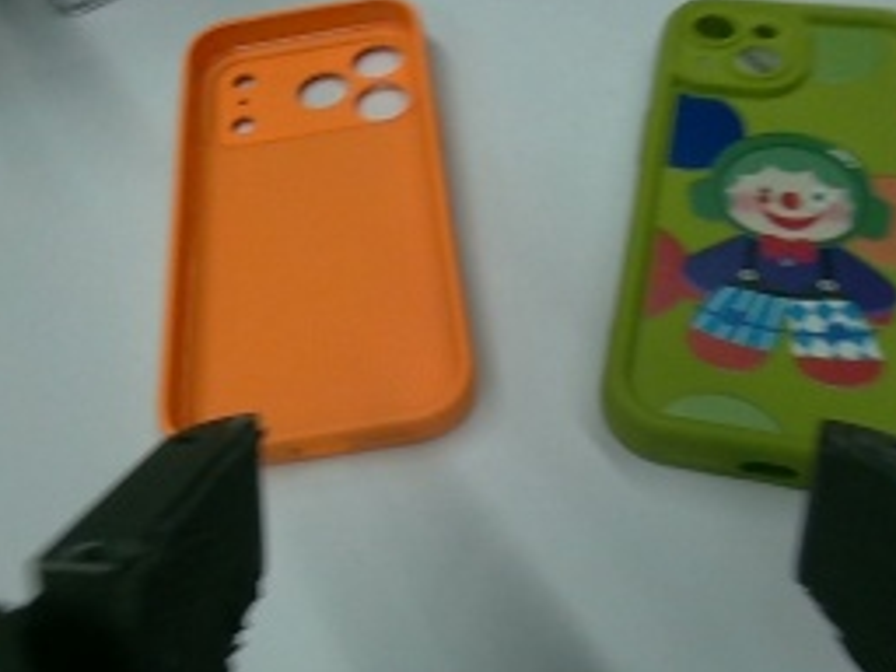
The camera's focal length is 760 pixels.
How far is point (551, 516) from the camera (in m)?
0.168
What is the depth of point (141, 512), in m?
0.073
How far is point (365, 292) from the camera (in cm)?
20.1
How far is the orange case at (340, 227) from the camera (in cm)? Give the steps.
Actual span ≈ 7.6 cm
Opposite edges: (173, 251), (447, 212)
Apparent span = √((447 - 173)² + (251 - 212)²) = 277 px
Depth = focal length × actual span / apparent span = 760 × 7.6 / 277 = 20.9 cm
